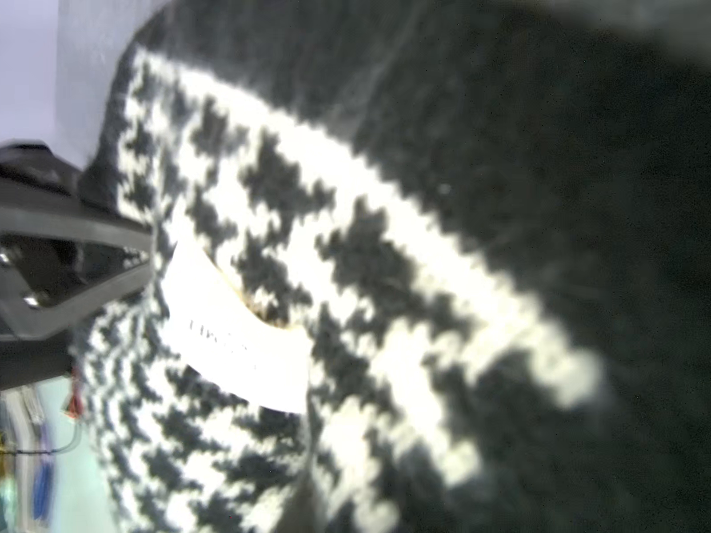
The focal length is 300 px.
1. From the camera's viewpoint, is the spot at pixel x=178, y=182 closer in than the spot at pixel x=325, y=461?
no
2. Please identify which of the spot at pixel x=217, y=415 and the spot at pixel x=414, y=467 is nearest the camera. Tell me briefly.
The spot at pixel x=414, y=467, by the look of it.
3. Depth estimate for the spot at pixel x=52, y=296, please. Use metres. Answer in a sentence.
The spot at pixel x=52, y=296 sits about 0.126 m away.
4. camera to the spot at pixel x=335, y=113 distance pls
Use metres. Answer in a sentence.
The depth is 0.060 m.
